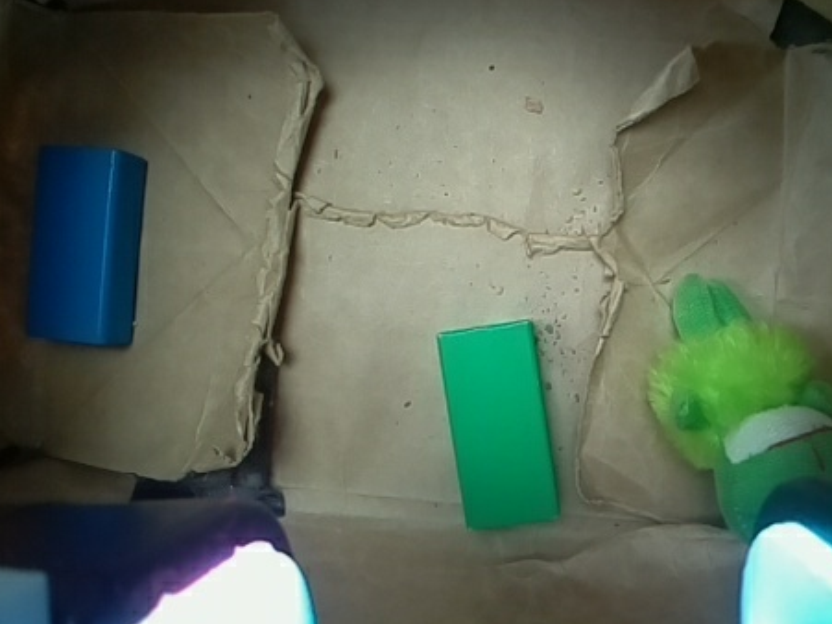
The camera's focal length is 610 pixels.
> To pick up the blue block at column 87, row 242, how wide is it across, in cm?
3.5cm.
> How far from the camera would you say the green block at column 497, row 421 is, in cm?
19.2cm.
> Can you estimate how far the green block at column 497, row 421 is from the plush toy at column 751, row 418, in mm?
75mm.
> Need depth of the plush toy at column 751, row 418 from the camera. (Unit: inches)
6.3in.
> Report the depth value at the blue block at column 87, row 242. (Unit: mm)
191mm.
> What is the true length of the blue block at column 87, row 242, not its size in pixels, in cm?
6.5cm.
